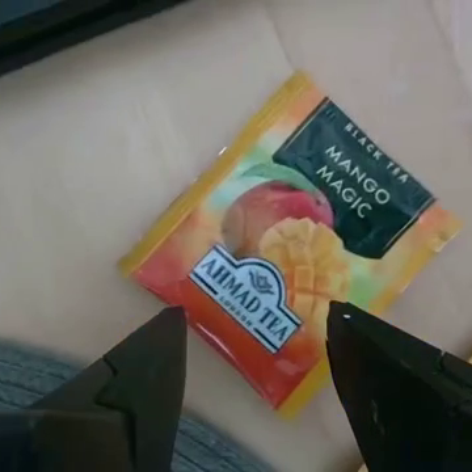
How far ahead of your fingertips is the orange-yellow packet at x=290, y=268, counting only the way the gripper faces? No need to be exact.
2 cm.

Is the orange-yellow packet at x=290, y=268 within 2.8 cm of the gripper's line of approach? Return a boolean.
True

